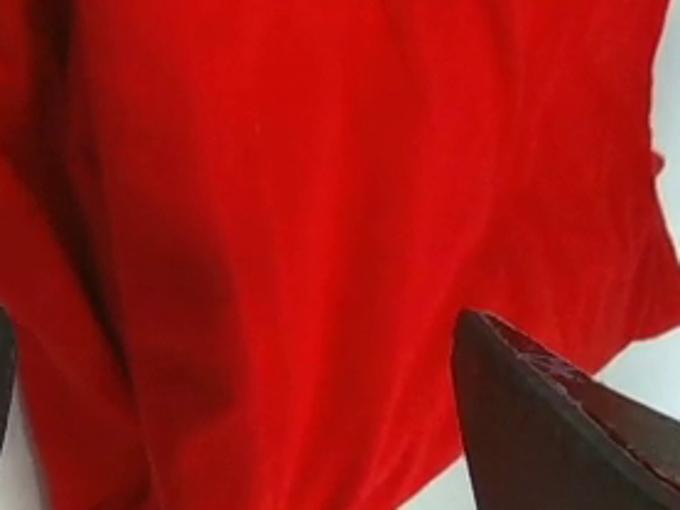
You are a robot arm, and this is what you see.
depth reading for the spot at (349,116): 0.185 metres
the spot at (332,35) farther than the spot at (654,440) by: 0.080 metres
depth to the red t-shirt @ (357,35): 0.184 metres
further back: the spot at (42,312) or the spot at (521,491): the spot at (42,312)
